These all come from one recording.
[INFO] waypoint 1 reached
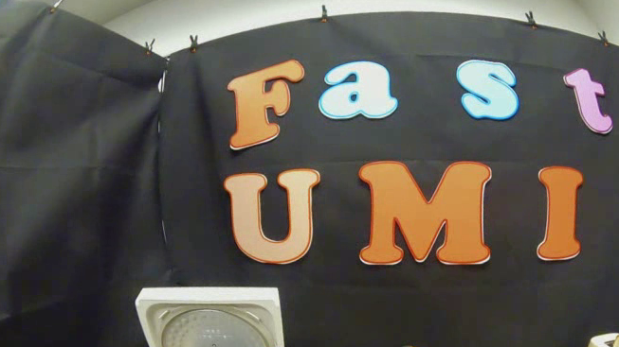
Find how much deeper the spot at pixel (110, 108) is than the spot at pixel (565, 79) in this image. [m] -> 0.249
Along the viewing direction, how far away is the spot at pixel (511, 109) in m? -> 0.718
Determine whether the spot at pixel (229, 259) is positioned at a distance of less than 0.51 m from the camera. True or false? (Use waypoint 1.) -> false
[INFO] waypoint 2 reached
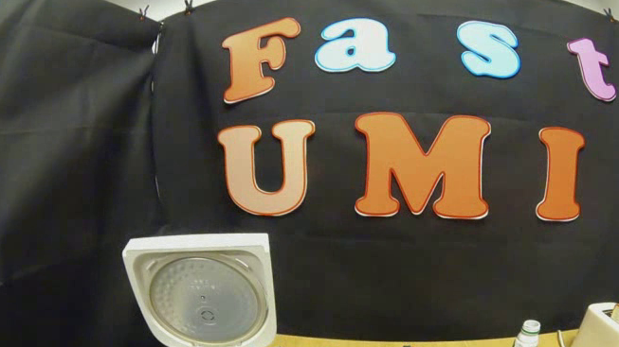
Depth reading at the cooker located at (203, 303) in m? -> 0.446
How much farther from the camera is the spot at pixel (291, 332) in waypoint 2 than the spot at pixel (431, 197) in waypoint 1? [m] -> 0.120
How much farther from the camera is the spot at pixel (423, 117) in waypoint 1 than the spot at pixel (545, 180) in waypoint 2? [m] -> 0.190
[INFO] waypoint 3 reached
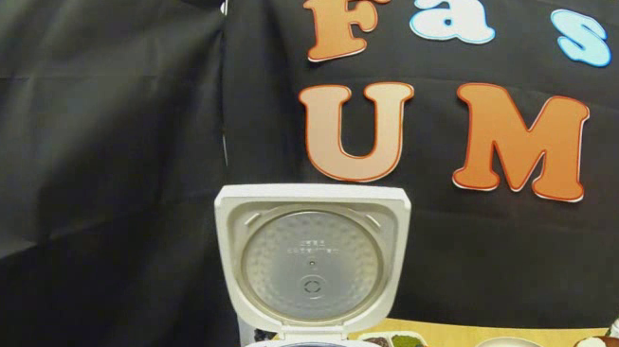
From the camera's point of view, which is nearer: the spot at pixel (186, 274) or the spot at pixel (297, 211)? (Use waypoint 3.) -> spot at pixel (297, 211)
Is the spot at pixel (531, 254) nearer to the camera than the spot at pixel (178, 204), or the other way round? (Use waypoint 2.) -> spot at pixel (531, 254)
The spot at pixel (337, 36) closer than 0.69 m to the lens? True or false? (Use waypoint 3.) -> false
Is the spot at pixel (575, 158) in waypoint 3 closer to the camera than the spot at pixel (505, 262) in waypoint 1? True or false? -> true
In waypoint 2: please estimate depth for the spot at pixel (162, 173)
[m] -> 1.087
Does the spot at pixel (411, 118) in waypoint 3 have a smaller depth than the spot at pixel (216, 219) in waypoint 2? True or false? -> true
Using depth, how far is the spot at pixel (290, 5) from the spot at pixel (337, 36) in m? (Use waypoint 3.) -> 0.283
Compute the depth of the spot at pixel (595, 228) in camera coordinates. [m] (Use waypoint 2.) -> 0.535
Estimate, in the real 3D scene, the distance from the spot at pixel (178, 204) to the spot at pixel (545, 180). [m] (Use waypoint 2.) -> 1.192
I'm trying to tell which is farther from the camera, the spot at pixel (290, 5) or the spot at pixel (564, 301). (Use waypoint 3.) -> spot at pixel (290, 5)
